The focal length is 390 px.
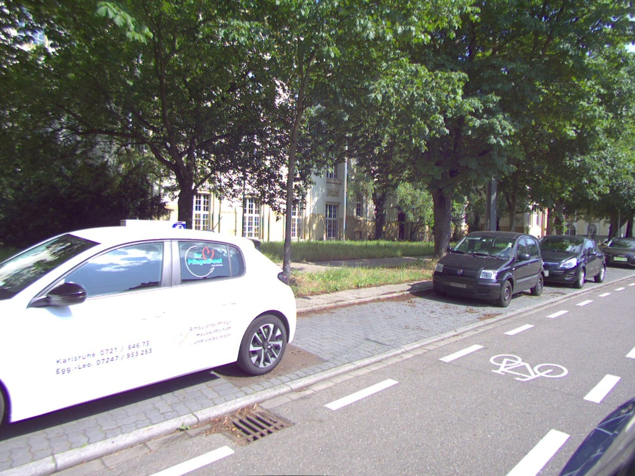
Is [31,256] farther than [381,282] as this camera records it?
No

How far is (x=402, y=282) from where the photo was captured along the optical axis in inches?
415

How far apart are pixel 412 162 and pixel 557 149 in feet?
23.5

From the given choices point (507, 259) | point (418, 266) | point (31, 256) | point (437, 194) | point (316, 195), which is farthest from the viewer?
point (316, 195)

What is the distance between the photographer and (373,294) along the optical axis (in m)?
8.65

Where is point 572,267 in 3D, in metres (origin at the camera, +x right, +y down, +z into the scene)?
(7.15, 0.78, 11.63)

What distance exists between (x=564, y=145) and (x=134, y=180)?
20653 mm

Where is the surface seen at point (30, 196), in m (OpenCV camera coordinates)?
(-11.14, -1.54, 14.58)

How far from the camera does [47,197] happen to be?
1515 centimetres

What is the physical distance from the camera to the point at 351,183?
121ft

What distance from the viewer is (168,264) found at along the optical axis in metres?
3.39

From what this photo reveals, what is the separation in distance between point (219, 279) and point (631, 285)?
46.3ft

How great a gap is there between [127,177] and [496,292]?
16043 millimetres

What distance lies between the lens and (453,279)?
28.2 feet

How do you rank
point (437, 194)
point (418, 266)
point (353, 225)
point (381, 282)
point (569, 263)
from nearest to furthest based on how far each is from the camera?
point (381, 282) → point (569, 263) → point (418, 266) → point (437, 194) → point (353, 225)

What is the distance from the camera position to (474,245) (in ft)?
33.9

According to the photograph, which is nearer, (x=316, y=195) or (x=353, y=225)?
(x=316, y=195)

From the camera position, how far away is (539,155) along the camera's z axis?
2109cm

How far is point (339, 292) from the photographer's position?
8629 mm

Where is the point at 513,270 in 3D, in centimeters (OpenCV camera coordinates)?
(420, 68, 880)

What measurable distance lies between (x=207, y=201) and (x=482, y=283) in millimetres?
22479

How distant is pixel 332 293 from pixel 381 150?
807 centimetres

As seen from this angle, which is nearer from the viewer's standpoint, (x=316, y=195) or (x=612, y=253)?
(x=612, y=253)
